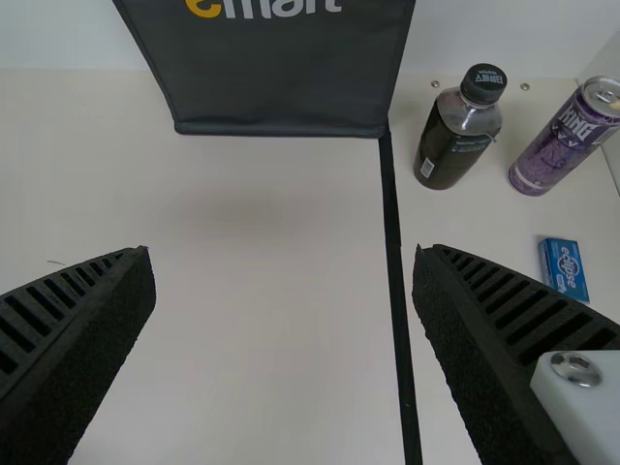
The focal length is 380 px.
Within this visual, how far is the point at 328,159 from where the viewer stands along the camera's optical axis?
0.527 m

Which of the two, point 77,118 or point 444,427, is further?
point 77,118

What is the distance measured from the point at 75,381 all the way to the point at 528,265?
50.3 centimetres

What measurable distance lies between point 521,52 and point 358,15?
33.1 cm

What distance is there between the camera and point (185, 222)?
1.585 ft

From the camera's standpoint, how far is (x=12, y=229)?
476 millimetres

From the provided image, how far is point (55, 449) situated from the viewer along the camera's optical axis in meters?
0.068

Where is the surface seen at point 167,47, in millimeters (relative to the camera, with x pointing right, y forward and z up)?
(-158, 415, 203)

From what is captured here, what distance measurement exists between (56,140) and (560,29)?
730mm

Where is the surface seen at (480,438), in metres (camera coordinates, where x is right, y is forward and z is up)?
(0.033, 0.073, -0.040)

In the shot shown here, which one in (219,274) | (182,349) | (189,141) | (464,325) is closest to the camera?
(464,325)

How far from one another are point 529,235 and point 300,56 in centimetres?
35.8

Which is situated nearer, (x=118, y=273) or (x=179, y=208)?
(x=118, y=273)

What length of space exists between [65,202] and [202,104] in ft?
0.727

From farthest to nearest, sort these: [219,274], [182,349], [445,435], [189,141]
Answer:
[189,141] > [219,274] > [182,349] > [445,435]

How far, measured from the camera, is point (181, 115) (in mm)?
515

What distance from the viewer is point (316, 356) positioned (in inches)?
16.40

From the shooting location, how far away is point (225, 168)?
0.519 metres

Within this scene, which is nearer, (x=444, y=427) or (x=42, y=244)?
(x=444, y=427)

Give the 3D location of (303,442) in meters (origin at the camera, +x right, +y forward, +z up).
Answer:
(-0.007, 0.381, -0.212)

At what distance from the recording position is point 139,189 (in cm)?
50.3

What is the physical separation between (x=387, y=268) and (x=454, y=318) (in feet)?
1.251

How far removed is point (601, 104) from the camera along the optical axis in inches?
14.66
